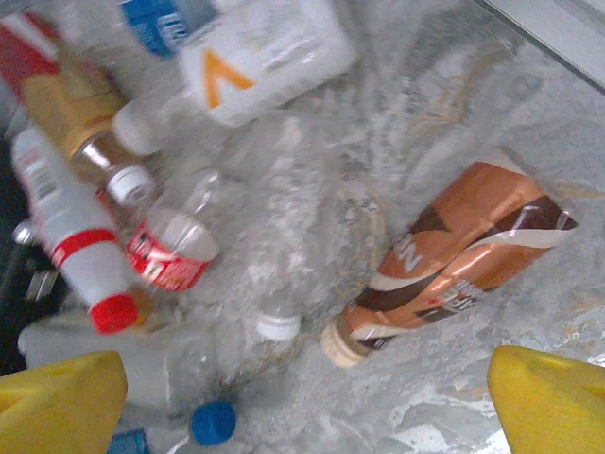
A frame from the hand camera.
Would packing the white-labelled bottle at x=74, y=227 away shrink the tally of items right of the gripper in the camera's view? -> no
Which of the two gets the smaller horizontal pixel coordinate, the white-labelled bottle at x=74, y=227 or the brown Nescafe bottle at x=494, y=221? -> the white-labelled bottle
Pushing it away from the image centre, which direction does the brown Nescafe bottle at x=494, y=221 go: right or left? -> right
